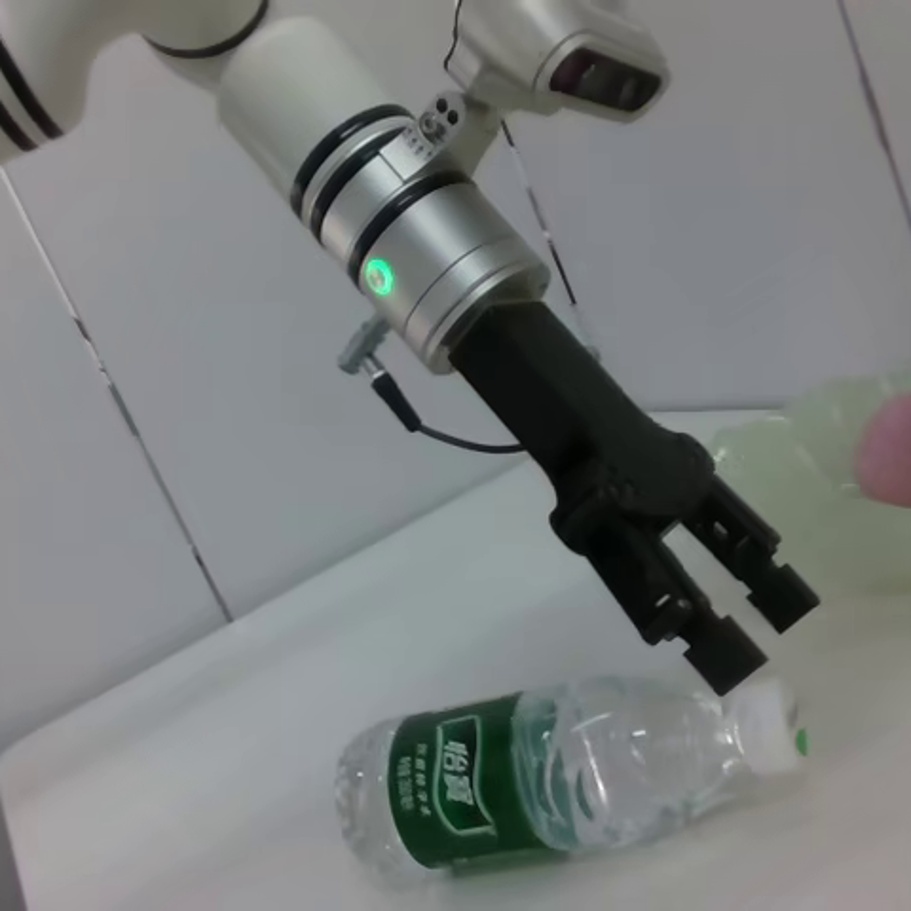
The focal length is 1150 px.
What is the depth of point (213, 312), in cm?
92.8
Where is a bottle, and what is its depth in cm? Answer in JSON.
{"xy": [598, 763], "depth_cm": 40.3}
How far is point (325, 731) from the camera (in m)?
0.64
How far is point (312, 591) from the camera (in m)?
0.92
